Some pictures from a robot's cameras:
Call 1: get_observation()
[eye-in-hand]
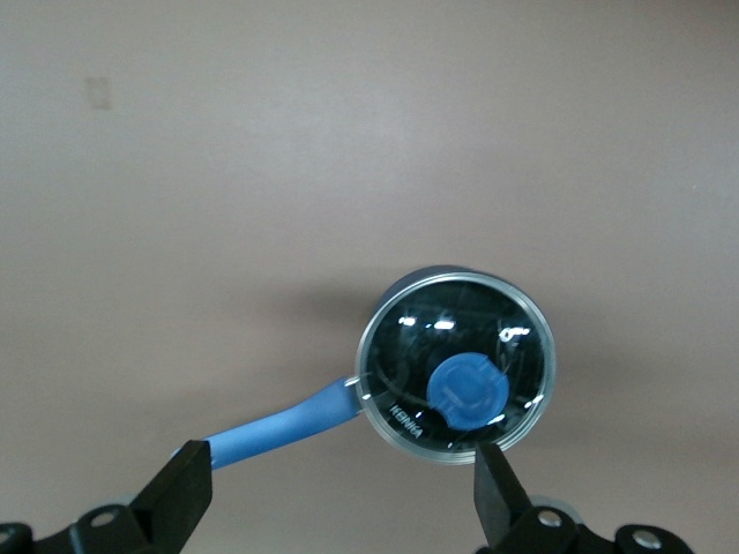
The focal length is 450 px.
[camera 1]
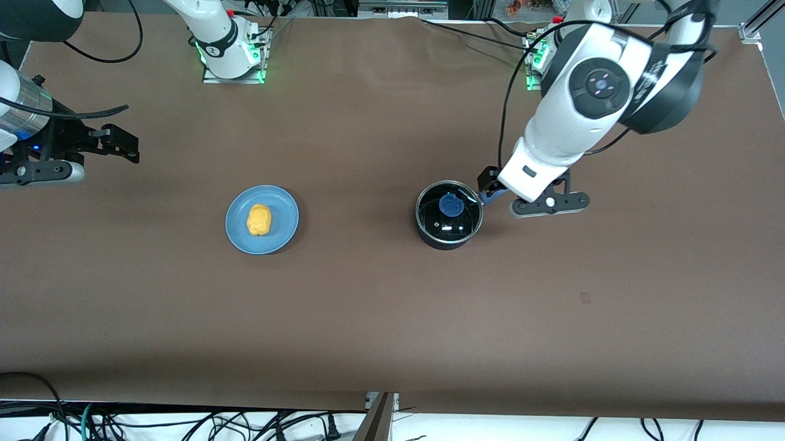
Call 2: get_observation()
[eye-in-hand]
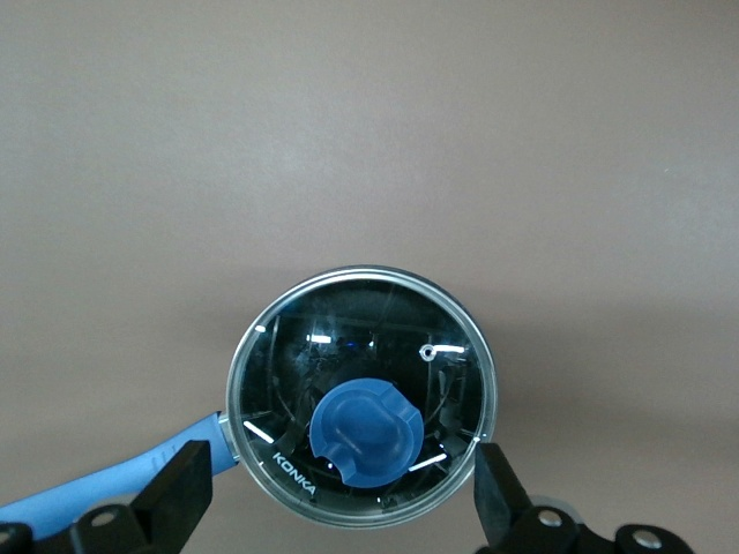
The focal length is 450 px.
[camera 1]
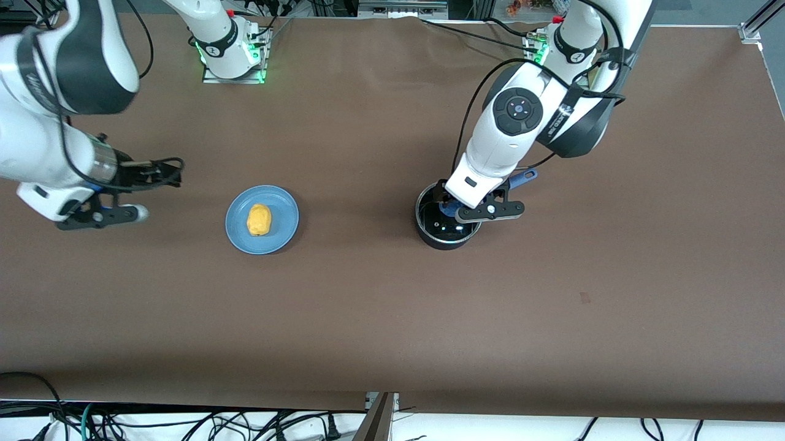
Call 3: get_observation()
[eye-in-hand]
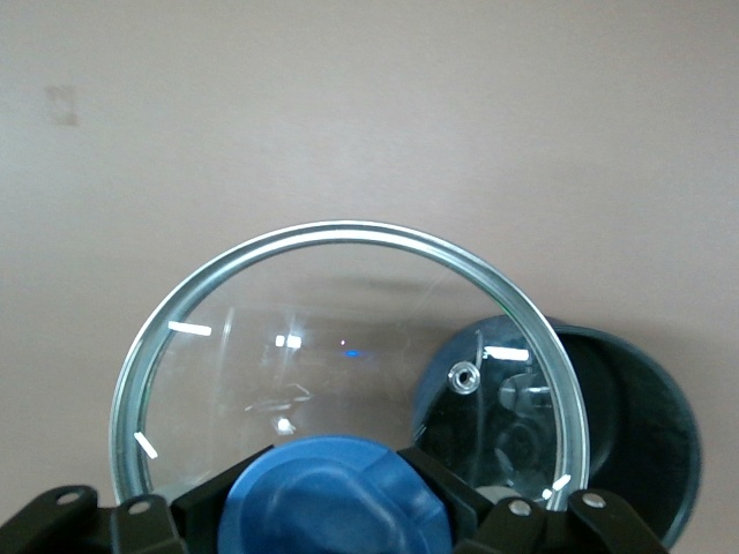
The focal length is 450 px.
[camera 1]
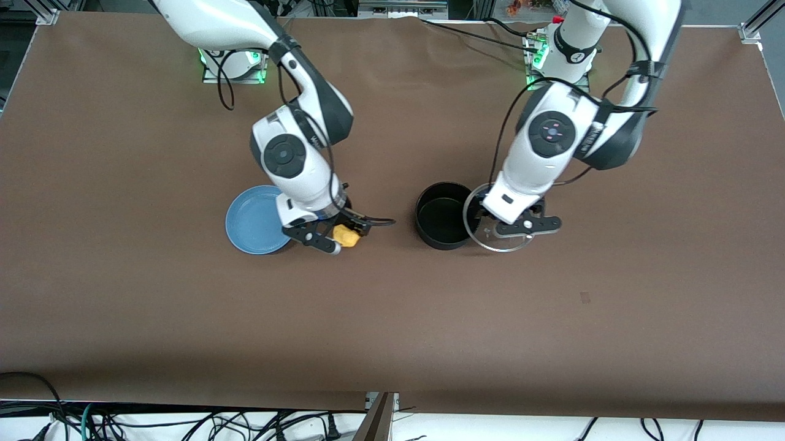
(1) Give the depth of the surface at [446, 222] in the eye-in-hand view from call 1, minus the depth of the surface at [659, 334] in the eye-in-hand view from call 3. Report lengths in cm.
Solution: 11.7
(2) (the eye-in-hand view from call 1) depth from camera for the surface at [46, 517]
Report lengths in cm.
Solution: 49.7
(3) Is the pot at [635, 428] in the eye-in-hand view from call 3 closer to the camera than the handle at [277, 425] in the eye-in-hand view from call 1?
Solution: Yes.
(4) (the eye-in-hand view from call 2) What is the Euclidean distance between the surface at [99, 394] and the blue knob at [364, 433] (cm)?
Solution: 24.7
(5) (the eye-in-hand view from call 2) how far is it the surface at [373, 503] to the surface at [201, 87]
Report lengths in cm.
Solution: 32.6
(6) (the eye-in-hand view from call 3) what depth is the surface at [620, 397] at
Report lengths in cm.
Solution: 32.4
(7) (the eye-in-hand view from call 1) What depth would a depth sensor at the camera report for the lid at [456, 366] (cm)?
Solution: 34.0
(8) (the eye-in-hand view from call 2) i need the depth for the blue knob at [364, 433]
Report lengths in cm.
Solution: 24.3
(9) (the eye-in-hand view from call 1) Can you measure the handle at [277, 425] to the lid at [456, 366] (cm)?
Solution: 16.1
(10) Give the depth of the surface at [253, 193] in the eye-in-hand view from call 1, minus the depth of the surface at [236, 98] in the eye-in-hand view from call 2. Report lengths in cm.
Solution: 10.1
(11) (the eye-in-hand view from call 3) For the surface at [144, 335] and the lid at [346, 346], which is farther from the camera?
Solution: lid at [346, 346]
